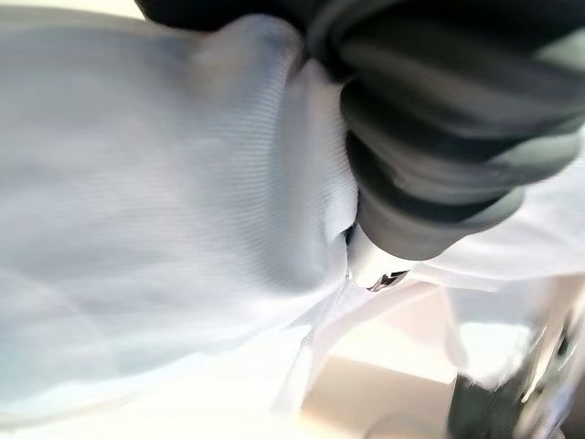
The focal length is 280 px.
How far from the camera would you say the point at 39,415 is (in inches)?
3.75

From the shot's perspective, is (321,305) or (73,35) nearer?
(73,35)

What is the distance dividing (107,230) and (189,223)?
0.064 feet

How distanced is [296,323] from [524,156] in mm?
96

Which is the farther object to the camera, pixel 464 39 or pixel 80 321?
pixel 80 321

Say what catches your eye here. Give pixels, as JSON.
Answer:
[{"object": "white cloth", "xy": [164, 210]}]

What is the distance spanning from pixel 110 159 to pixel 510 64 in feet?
0.252

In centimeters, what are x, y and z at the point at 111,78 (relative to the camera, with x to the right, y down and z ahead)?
(-3.9, -3.2, 5.9)

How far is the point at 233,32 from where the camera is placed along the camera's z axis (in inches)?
2.38

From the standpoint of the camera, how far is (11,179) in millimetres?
61

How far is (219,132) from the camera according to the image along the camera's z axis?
0.065m

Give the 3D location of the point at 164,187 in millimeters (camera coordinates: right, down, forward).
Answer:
(-33, -12, 69)

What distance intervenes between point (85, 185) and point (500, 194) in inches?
3.73

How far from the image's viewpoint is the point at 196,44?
2.50 inches

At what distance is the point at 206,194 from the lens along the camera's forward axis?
7.2 cm

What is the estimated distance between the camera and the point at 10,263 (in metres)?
0.068

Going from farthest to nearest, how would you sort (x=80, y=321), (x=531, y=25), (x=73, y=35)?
(x=80, y=321) > (x=73, y=35) > (x=531, y=25)

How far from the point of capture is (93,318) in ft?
0.265
